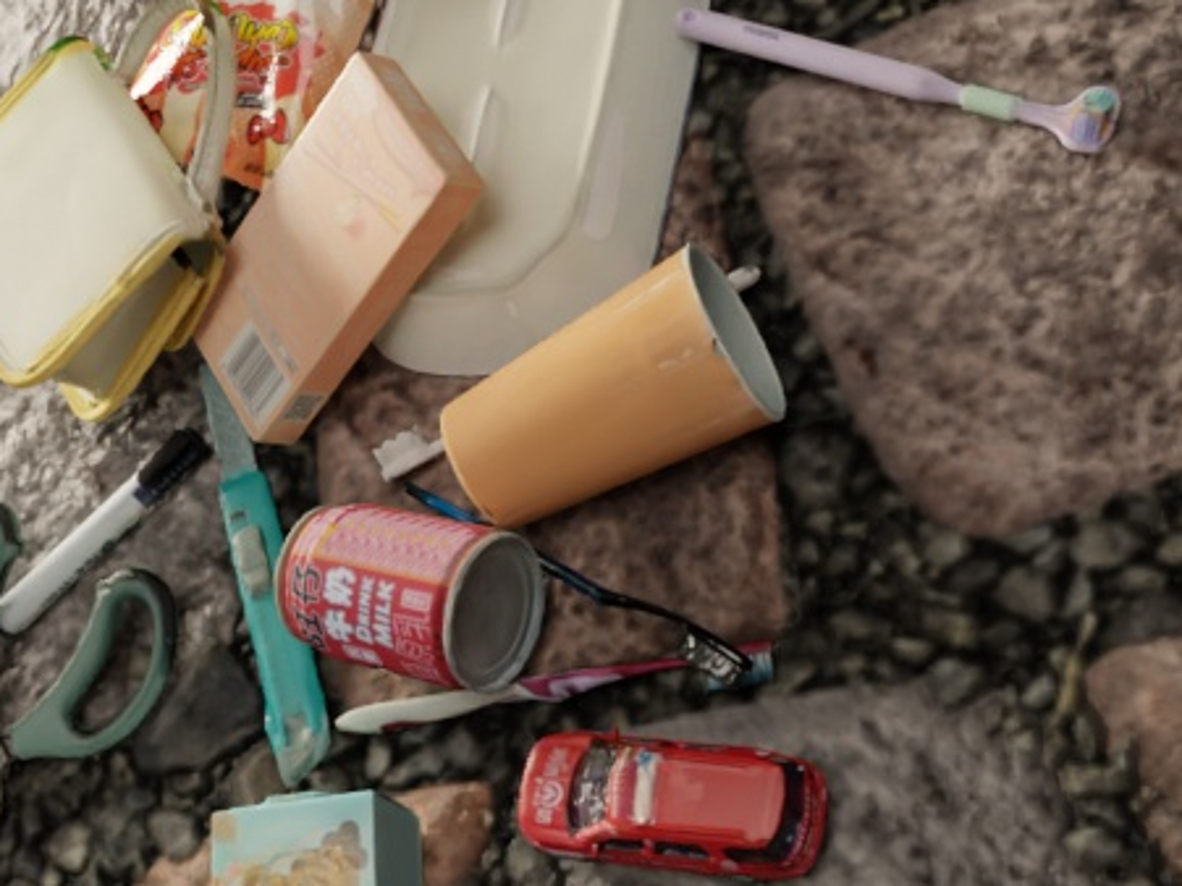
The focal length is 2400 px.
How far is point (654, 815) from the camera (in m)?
0.90
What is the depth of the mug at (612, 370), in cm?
96.7
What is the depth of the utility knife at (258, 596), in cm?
105.5
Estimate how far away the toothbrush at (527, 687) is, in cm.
96.9
